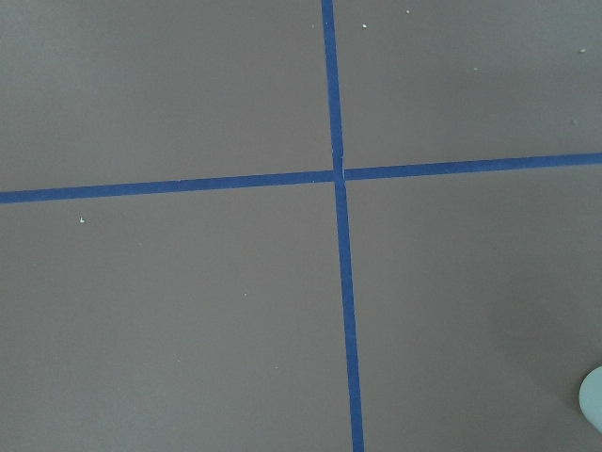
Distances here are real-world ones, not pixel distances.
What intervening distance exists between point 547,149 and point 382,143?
144mm

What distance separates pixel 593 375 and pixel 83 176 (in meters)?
0.470

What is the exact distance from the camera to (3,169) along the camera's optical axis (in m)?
0.377

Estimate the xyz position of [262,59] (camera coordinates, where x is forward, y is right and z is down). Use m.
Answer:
(0.377, -0.033, -0.145)

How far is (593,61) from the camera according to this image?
0.377 metres

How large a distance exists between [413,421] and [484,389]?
2.68 inches

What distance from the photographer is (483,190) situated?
0.378 metres

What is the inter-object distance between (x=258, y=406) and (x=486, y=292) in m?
0.221

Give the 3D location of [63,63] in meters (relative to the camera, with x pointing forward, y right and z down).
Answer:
(0.377, -0.206, -0.143)

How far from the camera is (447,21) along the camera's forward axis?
378mm

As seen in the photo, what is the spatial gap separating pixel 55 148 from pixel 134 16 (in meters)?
0.132

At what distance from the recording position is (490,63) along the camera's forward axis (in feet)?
1.240

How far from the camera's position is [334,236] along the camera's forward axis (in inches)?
14.90

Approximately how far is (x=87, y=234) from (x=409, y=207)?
279 mm

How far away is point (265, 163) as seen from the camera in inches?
14.87

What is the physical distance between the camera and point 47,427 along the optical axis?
1.244 feet

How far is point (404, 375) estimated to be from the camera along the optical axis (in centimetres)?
37.9

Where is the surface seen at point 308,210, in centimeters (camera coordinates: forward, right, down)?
(37.8, 0.6, -1.6)
